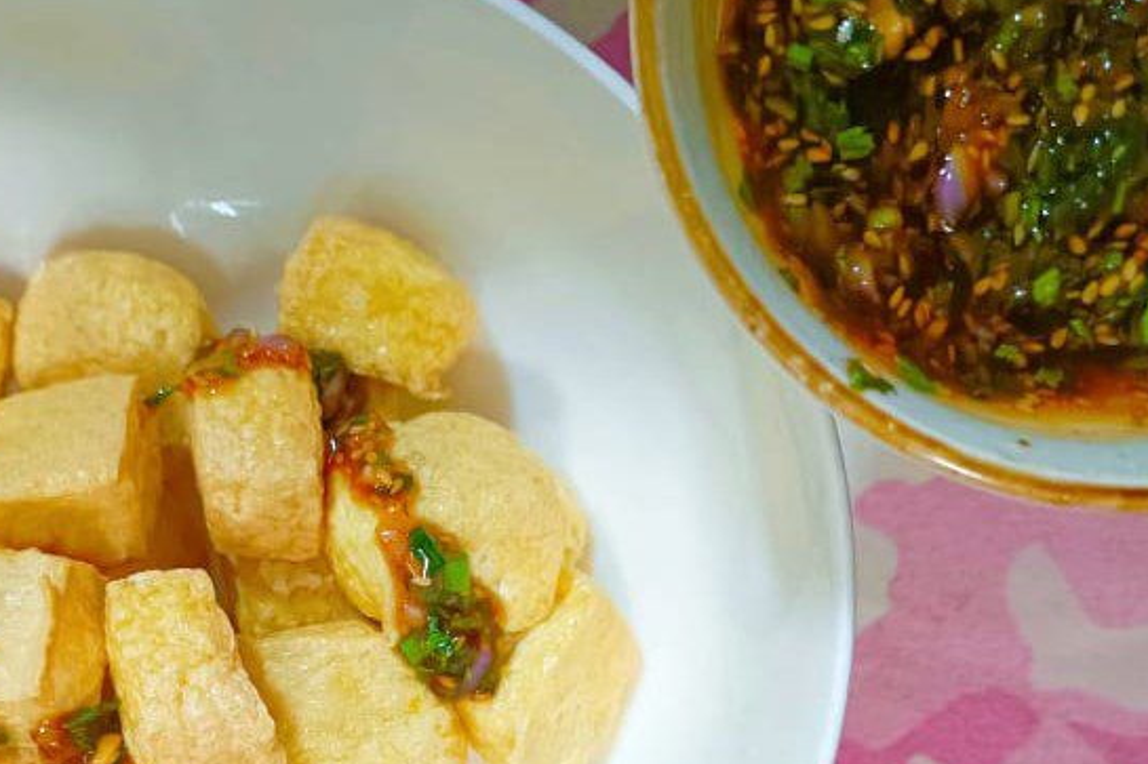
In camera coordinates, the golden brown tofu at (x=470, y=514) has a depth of 34.9 centimeters.
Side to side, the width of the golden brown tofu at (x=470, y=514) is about 3.2 centimeters.
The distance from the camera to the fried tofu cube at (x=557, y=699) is 34.9 centimeters.
